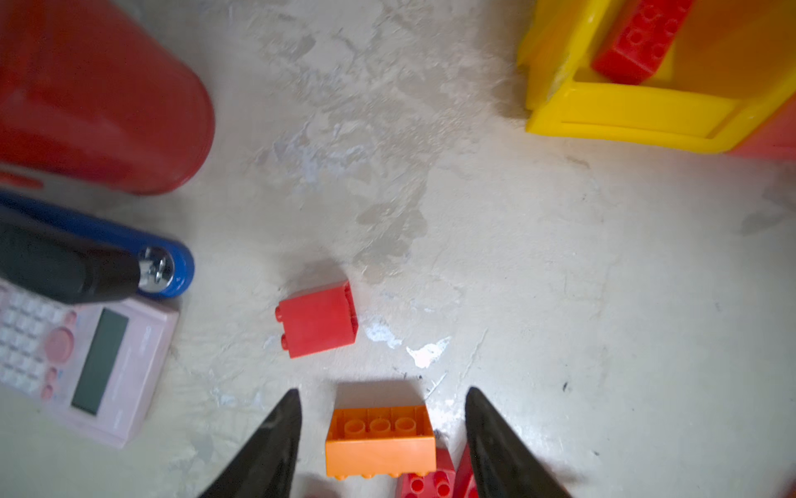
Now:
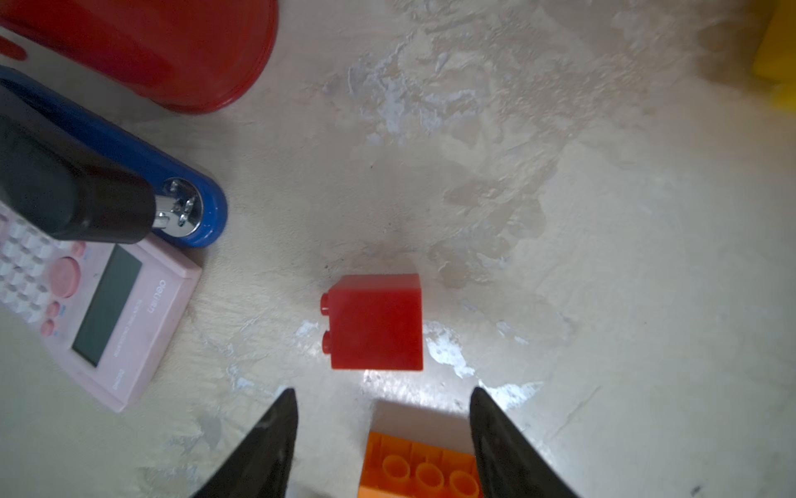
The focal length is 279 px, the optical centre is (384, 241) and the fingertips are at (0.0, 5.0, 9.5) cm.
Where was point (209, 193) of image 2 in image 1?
[177, 252]
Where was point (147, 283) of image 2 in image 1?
[135, 332]
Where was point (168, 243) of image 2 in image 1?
[148, 298]
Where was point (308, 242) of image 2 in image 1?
[262, 274]
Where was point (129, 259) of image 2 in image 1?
[116, 317]
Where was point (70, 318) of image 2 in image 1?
[67, 378]
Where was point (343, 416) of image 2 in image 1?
[312, 403]
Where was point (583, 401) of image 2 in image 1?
[479, 343]
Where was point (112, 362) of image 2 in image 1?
[111, 405]
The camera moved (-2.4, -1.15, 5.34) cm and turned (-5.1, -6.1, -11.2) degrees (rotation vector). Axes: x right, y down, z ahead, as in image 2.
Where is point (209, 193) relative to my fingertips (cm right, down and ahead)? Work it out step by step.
In image 1: (177, 252)
Lens distortion: small
With the camera's turn undone = (177, 252) rotated by (5.1, 6.1, 11.2) degrees = (223, 192)
Shift in x = 223 - 209 = 14 px
Pixels from centre = 223 - 384 = -161 px
Depth = (focal length * move right - pixels from centre * move ahead) / shift = (279 * (-2.4) - (-161) * 5.34) / 14 = (-669.6 - (-859.74)) / 14 = 190.14 / 14 = 13.6 cm
Right of the camera = (x - centre x) * depth / focal length = (209 - 384) * 13.6 / 279 = -8.5 cm
Down from the camera = (y - centre y) * depth / focal length = (193 - 241) * 13.6 / 279 = -2.3 cm
From the fingertips = (right, down, depth) - fingertips = (-8.5, -2.3, 13.6) - (0.0, 5.0, 9.5) = (-8.5, -7.3, 4.1) cm
Would closing now pinch that exact spot? no
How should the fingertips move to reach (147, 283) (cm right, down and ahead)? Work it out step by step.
In image 1: (135, 332)
Lens distortion: small
With the camera's turn undone = (135, 332) rotated by (5.1, 6.1, 11.2) degrees = (178, 257)
Shift in x = 178 - 147 = 31 px
Pixels from centre = 178 - 384 = -206 px
Depth = (focal length * move right - pixels from centre * move ahead) / shift = (279 * (-2.4) - (-206) * 5.34) / 31 = (-669.6 - (-1100.04)) / 31 = 430.44 / 31 = 13.9 cm
Right of the camera = (x - centre x) * depth / focal length = (147 - 384) * 13.9 / 279 = -11.8 cm
Down from the camera = (y - centre y) * depth / focal length = (283 - 241) * 13.9 / 279 = 2.1 cm
From the fingertips = (right, down, depth) - fingertips = (-11.8, 2.1, 13.9) - (0.0, 5.0, 9.5) = (-11.8, -2.9, 4.4) cm
Would closing now pinch that exact spot? no
